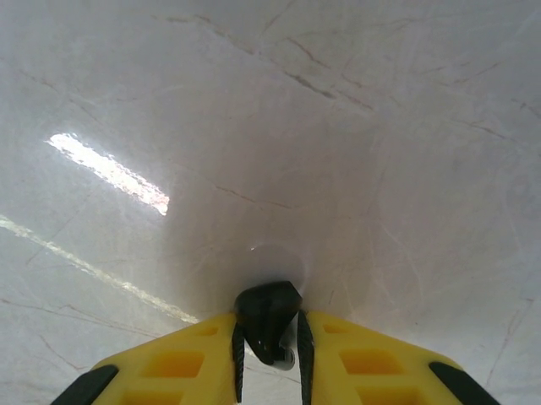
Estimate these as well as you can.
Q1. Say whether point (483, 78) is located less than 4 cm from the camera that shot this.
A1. No

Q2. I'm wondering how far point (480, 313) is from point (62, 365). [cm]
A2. My estimate is 12.3 cm.

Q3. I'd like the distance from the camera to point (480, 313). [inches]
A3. Around 3.5 in.

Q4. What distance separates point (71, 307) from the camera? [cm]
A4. Its depth is about 9.0 cm.

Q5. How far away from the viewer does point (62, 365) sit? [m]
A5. It's about 0.102 m away.

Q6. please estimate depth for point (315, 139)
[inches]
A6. It's 2.6 in away.

